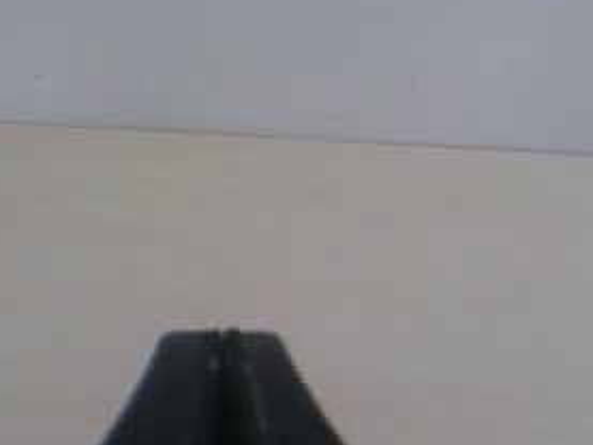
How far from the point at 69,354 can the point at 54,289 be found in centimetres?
5.4

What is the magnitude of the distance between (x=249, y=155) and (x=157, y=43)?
3.68 inches

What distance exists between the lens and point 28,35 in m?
0.65

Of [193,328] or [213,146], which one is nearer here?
[193,328]

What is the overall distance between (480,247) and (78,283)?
0.23m

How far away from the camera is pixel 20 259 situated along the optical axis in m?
0.54

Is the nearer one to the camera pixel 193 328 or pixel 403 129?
pixel 193 328

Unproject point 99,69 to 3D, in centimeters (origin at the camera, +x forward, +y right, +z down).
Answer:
(66.4, -12.6, -9.8)

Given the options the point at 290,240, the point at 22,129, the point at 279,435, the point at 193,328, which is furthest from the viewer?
the point at 22,129

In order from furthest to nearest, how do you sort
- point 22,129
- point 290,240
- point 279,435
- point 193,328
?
point 22,129, point 290,240, point 193,328, point 279,435

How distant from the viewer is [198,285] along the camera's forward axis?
1.766ft

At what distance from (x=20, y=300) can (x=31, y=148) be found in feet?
0.56

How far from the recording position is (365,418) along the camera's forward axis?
46.5 cm

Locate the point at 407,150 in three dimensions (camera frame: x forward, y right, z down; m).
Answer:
(0.715, 0.075, -0.049)

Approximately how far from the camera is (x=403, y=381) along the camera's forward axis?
491mm

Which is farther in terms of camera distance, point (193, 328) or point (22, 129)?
point (22, 129)

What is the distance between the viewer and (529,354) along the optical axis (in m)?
0.52

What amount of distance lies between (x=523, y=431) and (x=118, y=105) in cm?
34.0

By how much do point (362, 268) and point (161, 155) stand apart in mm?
167

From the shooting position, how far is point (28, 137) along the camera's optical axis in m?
0.67

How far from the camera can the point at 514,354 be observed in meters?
0.52

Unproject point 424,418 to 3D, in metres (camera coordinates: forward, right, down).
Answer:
(0.470, 0.055, 0.084)

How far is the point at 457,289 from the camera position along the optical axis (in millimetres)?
567
